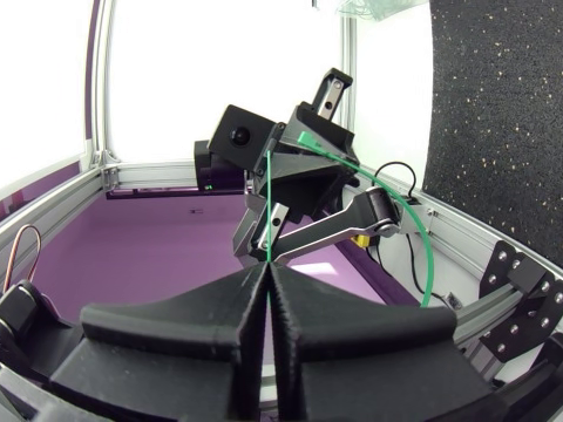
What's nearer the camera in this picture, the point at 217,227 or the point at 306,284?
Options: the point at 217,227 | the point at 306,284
the point at 306,284
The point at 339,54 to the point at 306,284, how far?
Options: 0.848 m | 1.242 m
0.848 m
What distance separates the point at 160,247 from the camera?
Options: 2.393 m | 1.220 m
2.393 m
